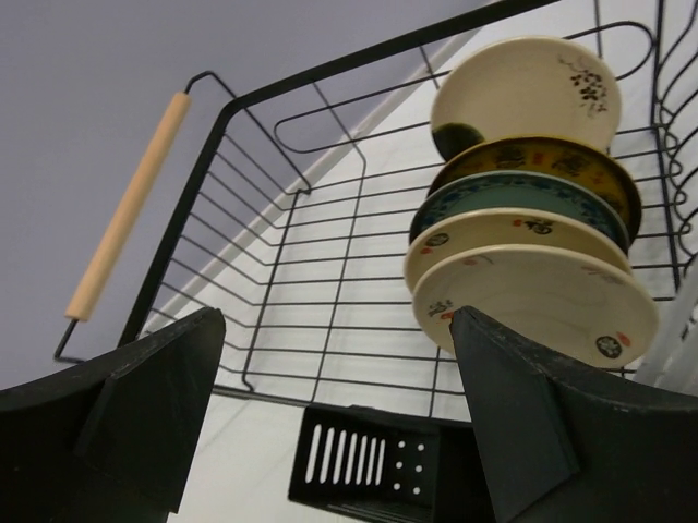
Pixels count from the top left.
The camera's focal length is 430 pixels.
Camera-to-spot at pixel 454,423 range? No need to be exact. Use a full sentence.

The spot at pixel 454,423 sits 191 millimetres from the camera.

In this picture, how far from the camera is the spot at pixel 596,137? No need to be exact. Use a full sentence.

The spot at pixel 596,137 has a depth from the camera of 352 millimetres.

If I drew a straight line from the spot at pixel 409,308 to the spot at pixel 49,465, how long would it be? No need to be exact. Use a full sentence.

The direct distance between the spot at pixel 409,308 and the spot at pixel 49,465 works out to 355 millimetres.

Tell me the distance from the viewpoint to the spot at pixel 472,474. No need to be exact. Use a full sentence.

The camera sees the spot at pixel 472,474 at a depth of 202 millimetres.

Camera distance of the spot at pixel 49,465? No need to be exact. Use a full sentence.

Relative to the camera, the spot at pixel 49,465 sits at a depth of 66 millimetres.

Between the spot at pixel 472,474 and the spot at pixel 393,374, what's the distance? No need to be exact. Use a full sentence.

From the spot at pixel 472,474 to the spot at pixel 393,374 it is 189 millimetres.

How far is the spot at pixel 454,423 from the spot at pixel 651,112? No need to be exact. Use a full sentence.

A string stretched from the spot at pixel 454,423 to the spot at pixel 651,112 would measure 346 millimetres.

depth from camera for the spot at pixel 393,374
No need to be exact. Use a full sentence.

The estimated depth of the spot at pixel 393,374 from the camera is 390 millimetres.

